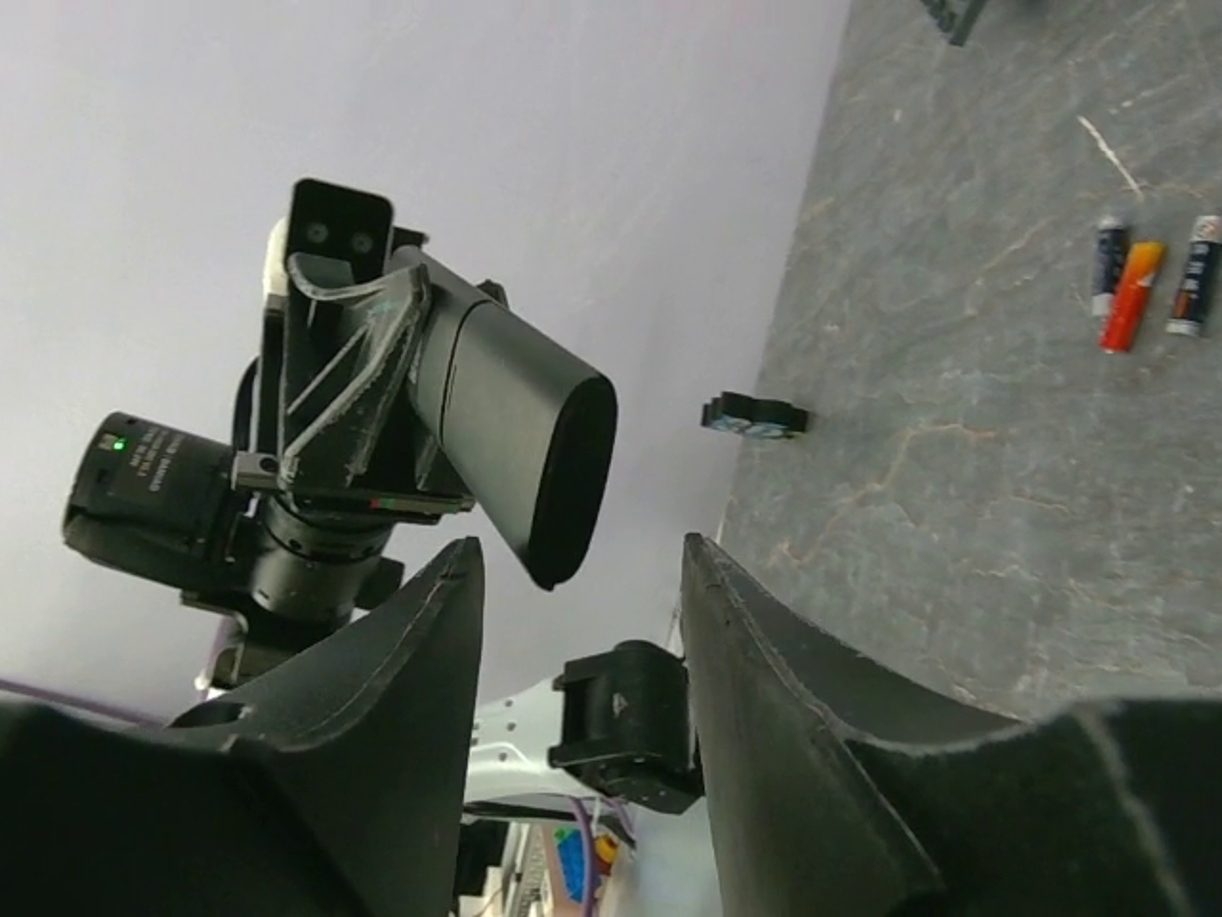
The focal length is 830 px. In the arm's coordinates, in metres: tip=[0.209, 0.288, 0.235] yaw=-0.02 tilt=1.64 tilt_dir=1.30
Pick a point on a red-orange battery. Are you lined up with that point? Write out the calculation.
Red-orange battery: at (1148, 253)
Where the gripper would land if lowered straight down: (582, 555)
Offset right in the picture: about 0.041 m
Offset up in the picture: about 0.191 m
Picture right, in the arm's axes = (cos(yaw), sin(yaw)) = (cos(-0.02), sin(-0.02)) = (1.000, -0.020)
Picture up, in the arm's axes = (-sin(yaw), cos(yaw)) = (0.020, 1.000)
Move = offset right * picture right + offset up * picture up = 0.041 * (1.000, -0.020) + 0.191 * (0.020, 1.000) = (0.045, 0.190) m
Goal = tip + move = (0.209, 0.288) + (0.045, 0.190) = (0.254, 0.478) m
Length of the move = sqrt(0.045^2 + 0.190^2) = 0.195 m
Lined up (within 0.02 m)? 0.195 >= 0.02, so no
